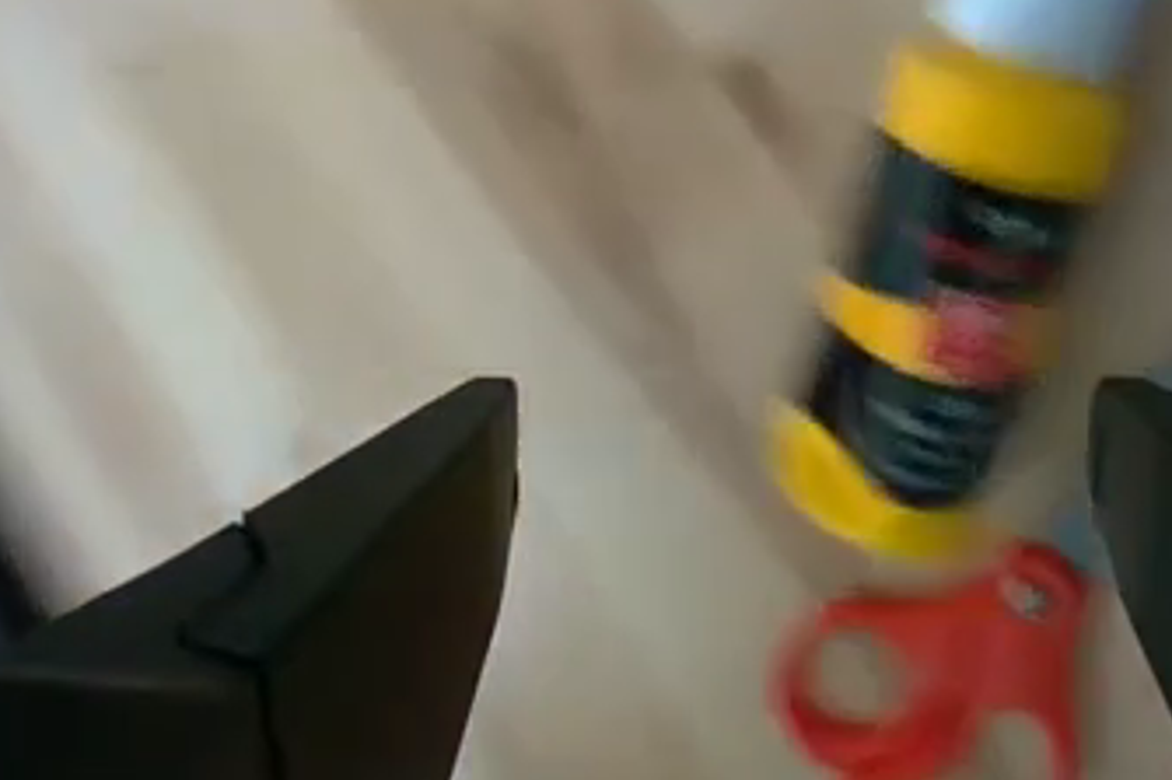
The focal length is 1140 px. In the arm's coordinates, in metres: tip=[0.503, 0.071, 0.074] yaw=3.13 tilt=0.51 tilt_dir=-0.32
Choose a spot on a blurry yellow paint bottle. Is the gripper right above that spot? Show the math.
Blurry yellow paint bottle: at (953, 222)
Where the gripper would land: (961, 297)
Gap right in the picture ≈ -0.002 m
Gap up in the picture ≈ 0.010 m
Picture right, in the arm's axes = (cos(yaw), sin(yaw)) = (cos(3.13), sin(3.13)) = (-1.000, 0.012)
Picture up, in the arm's axes = (-sin(yaw), cos(yaw)) = (-0.012, -1.000)
Move = gap right × picture right + gap up × picture up = -0.002 × (-1.000, 0.012) + 0.010 × (-0.012, -1.000) = (0.002, -0.010) m
Goal = tip + move = (0.503, 0.071) + (0.002, -0.010) = (0.505, 0.061) m
Distance to move = √(0.002² + (-0.010)²) = 0.010 m
Lined up (within 0.02 m)? 0.010 < 0.02, so yes
